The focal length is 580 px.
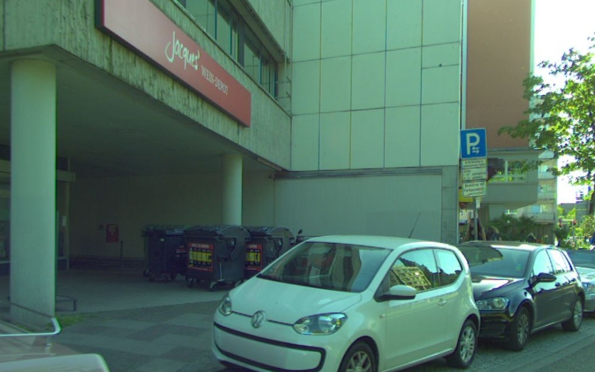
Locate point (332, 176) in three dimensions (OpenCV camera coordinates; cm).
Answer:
(116, -32, 2098)

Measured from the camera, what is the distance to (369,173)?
2063cm

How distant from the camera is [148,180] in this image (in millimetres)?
23180

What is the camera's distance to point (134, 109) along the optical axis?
35.8 feet

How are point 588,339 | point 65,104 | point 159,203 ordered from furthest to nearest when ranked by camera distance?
point 159,203 → point 65,104 → point 588,339

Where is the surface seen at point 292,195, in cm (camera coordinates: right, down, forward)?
(-23, 35, 2135)

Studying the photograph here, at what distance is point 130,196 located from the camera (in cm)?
2337

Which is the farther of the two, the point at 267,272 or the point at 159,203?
the point at 159,203

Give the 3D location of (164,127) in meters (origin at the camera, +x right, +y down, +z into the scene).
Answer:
(-3.03, -1.28, 12.94)

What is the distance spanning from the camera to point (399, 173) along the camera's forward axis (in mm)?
20362

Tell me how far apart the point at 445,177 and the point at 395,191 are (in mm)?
1627

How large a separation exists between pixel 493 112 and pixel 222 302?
4844 cm

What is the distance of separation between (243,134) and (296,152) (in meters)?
6.39

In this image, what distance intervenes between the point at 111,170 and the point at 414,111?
1135 cm

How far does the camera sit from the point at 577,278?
1038 centimetres

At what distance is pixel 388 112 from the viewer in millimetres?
20828

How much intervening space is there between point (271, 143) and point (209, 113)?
6.10 m

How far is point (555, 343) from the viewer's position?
29.0ft

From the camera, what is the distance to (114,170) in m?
21.9

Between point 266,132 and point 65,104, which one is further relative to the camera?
point 266,132

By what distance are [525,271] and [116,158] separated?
13.0 metres

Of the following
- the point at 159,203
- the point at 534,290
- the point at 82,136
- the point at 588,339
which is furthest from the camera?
the point at 159,203

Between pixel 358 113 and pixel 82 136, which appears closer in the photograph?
pixel 82 136
